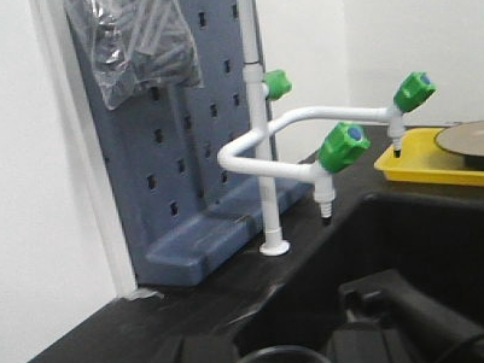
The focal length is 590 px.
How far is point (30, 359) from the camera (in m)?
0.726
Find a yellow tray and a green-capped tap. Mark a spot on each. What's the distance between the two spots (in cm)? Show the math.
Yellow tray: pixel (423, 163), depth ≈ 114.1 cm
Green-capped tap: pixel (342, 146), depth ≈ 63.1 cm
Gap in the image plane ≈ 21.0 cm
Depth gap = 114.1 - 63.1 = 51.0 cm
Distance = sqrt(gap in the image plane^2 + depth gap^2) = sqrt(21.0^2 + 51.0^2) = 55.2 cm
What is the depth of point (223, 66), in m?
0.963
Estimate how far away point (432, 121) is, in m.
1.453
